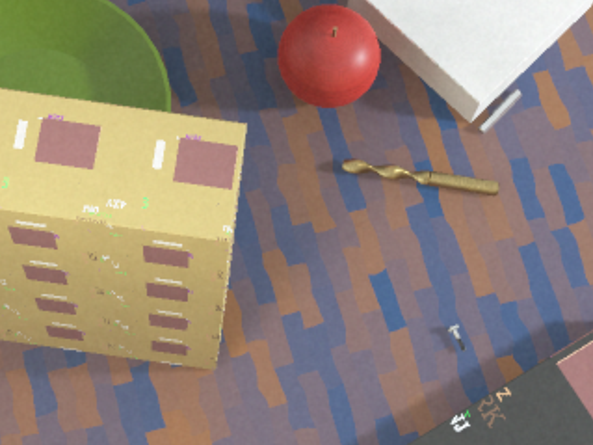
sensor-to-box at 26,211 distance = 62.2 cm
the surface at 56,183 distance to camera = 62.7 cm
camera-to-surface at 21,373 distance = 86.8 cm
